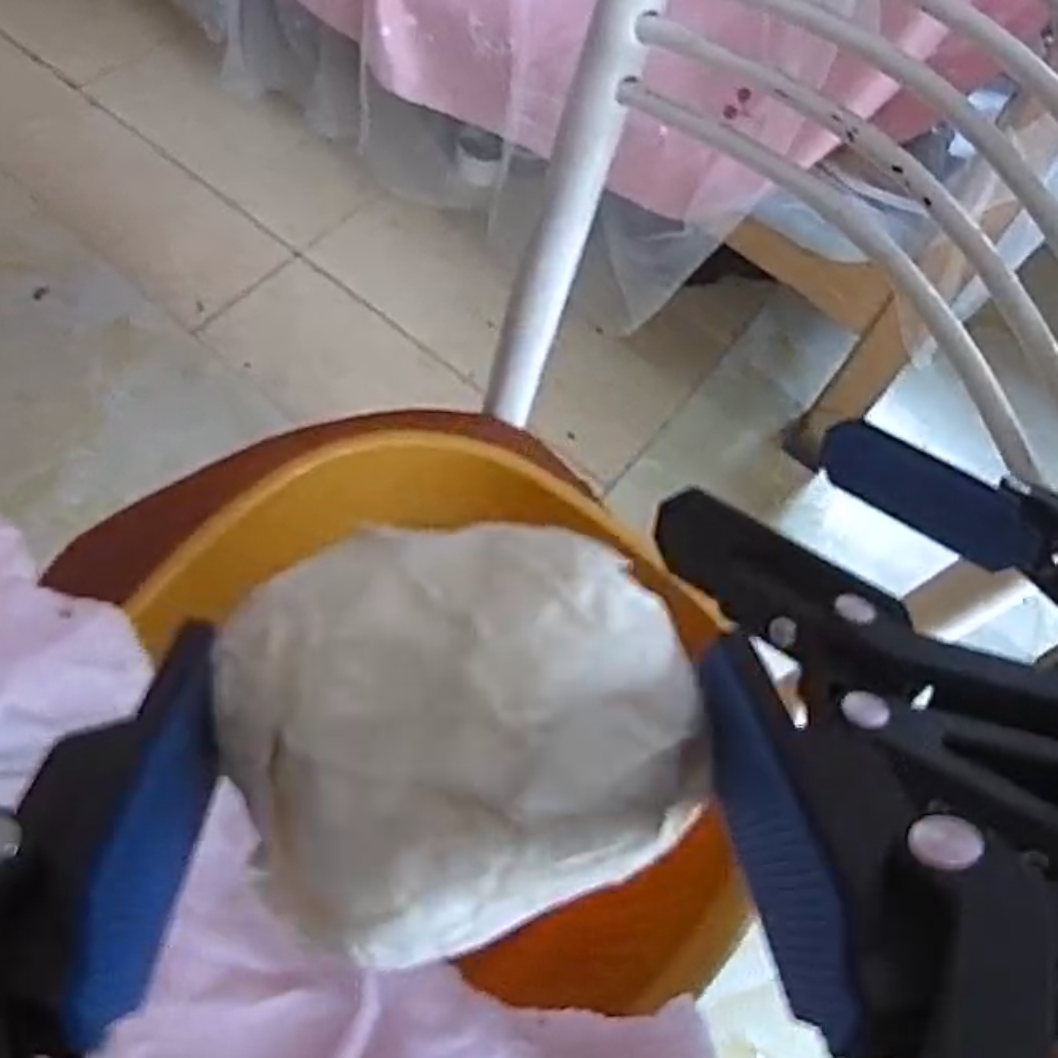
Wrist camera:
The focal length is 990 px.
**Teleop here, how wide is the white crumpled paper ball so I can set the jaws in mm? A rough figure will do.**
50 millimetres.

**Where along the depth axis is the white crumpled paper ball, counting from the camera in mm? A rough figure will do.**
91 millimetres.

